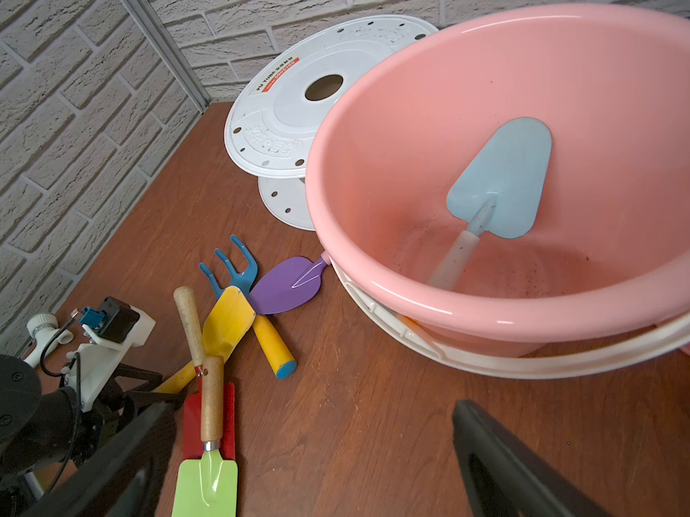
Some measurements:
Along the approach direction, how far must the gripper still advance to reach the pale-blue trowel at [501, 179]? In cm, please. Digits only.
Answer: 18.7
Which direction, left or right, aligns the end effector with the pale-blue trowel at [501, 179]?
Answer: right
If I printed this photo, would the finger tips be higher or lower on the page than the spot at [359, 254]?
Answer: lower
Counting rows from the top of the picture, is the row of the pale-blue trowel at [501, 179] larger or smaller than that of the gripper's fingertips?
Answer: smaller
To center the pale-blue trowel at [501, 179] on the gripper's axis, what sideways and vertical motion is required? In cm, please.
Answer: right by 15.8 and up by 3.1
